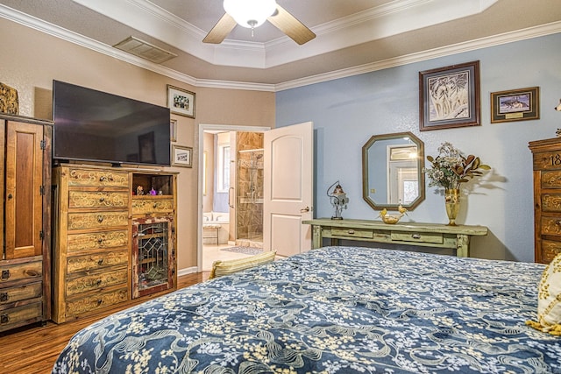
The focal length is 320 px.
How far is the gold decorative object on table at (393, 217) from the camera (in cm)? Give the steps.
Edges: (379, 217), (407, 211)
Actual size ≈ 30.8 cm
Apparent size = √((407 - 379)² + (217 - 211)²) = 29 px
Distance = focal length × actual size / apparent size = 320 × 30.8 / 29 = 339.9 cm
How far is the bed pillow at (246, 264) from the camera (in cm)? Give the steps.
Edges: (211, 270), (276, 254)
Actual size ≈ 34.4 cm
Apparent size = √((276 - 211)² + (270 - 254)²) = 67 px
Distance = focal length × actual size / apparent size = 320 × 34.4 / 67 = 164.3 cm
